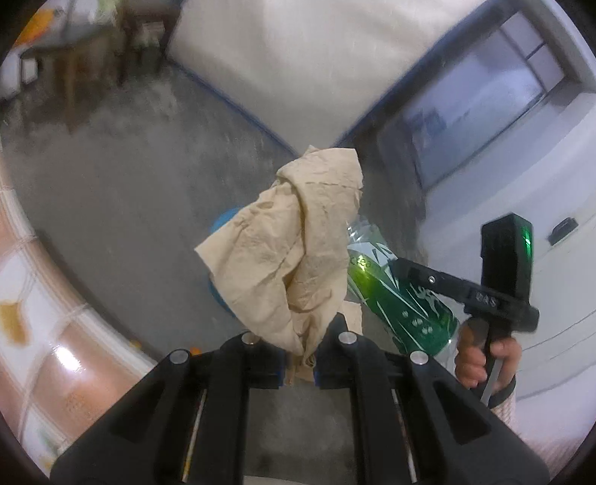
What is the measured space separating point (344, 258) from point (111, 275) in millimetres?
681

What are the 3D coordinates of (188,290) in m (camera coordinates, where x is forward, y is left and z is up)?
(0.612, 0.318, -0.139)

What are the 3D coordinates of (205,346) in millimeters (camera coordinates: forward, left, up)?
(564, 259, -289)

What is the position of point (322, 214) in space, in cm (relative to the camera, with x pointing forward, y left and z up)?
(8.3, -0.9, 1.0)

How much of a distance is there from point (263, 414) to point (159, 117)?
1241 millimetres

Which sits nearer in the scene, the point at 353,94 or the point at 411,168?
the point at 353,94

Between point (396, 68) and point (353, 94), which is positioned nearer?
point (396, 68)

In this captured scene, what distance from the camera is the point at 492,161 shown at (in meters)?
1.42

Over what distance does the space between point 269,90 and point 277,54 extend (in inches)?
8.27

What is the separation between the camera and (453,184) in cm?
179.6

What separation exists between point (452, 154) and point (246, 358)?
2.77 meters

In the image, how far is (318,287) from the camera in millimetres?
90

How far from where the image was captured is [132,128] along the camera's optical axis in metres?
0.71

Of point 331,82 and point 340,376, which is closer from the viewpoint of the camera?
point 340,376

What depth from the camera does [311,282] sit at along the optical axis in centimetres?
8.7

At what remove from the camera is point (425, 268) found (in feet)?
0.61

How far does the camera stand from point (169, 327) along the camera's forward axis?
1.744ft

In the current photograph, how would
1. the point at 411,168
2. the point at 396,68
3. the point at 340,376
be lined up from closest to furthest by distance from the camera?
the point at 340,376, the point at 396,68, the point at 411,168

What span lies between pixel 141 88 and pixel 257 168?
840 mm

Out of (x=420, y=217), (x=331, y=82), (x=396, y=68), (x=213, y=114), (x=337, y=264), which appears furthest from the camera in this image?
(x=420, y=217)

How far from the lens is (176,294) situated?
0.59 metres

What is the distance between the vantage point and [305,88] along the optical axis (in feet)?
3.13

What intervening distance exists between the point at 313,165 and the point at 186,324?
0.62m
